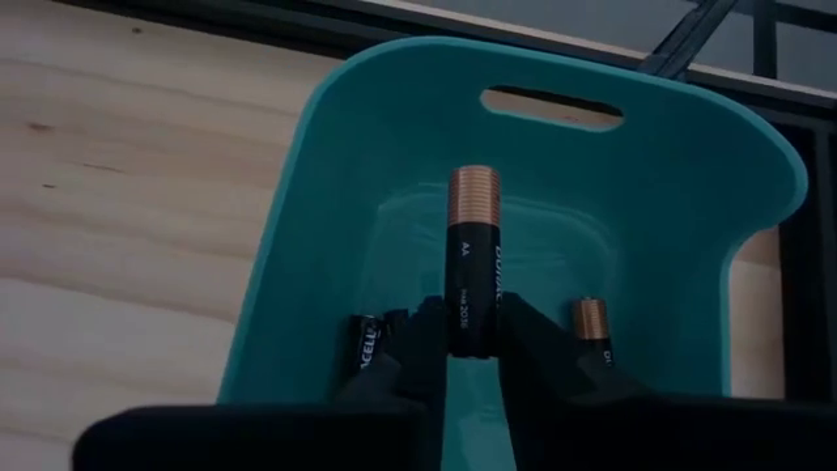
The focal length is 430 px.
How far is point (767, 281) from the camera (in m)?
0.196
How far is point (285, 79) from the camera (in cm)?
20.3
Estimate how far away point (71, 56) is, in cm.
19.8
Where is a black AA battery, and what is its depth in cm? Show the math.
Pixel: (472, 255)
Opposite edges: (472, 165), (472, 357)
Apparent size = 357 - 165 = 192 px
Physical size: about 4.8 cm
Depth = focal length * physical size / apparent size = 430 * 4.8 / 192 = 10.8 cm
